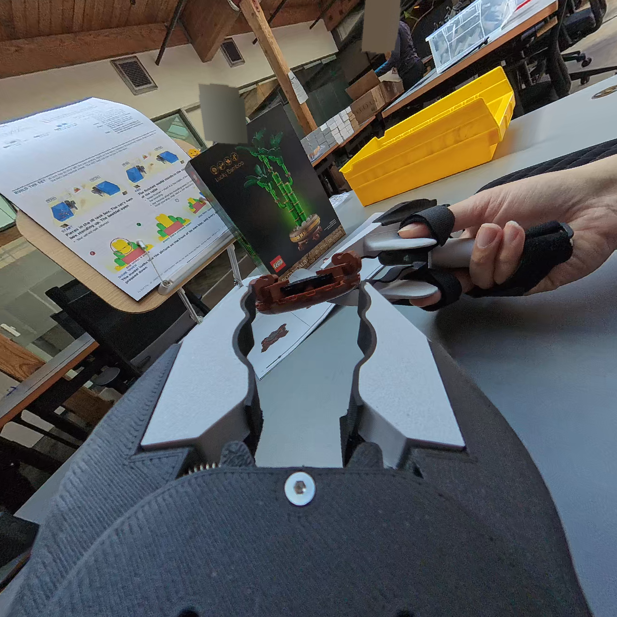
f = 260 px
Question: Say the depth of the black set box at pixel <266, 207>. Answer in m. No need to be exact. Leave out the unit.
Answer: 0.46

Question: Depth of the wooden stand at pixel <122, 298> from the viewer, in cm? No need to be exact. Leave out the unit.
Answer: 41

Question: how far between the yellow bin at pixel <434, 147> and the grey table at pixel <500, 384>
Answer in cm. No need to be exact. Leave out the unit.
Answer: 46

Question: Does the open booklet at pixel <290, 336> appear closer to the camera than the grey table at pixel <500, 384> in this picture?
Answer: No.

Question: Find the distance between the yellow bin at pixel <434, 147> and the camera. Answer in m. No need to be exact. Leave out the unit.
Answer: 0.47

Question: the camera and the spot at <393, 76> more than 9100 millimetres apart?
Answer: No.

